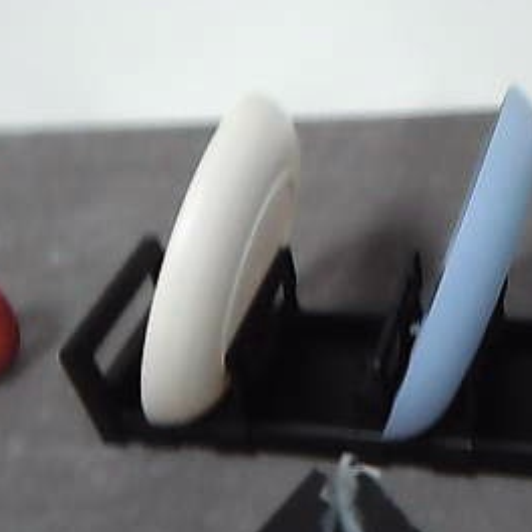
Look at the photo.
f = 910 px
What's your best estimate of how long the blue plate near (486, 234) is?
167 millimetres
